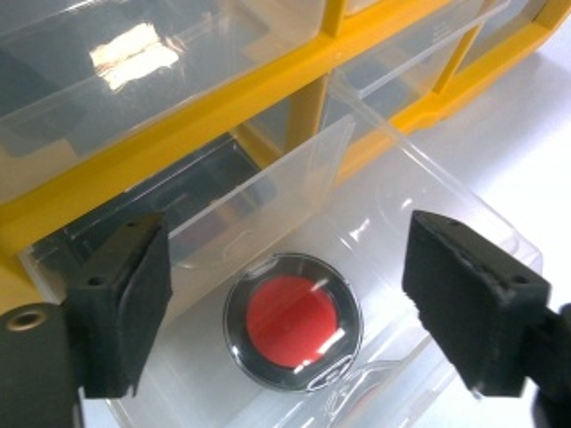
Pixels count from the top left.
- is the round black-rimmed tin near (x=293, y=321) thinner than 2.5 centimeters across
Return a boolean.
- False
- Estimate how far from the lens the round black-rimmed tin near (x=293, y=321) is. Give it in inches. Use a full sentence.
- The round black-rimmed tin near (x=293, y=321) sits 6.8 inches from the camera.
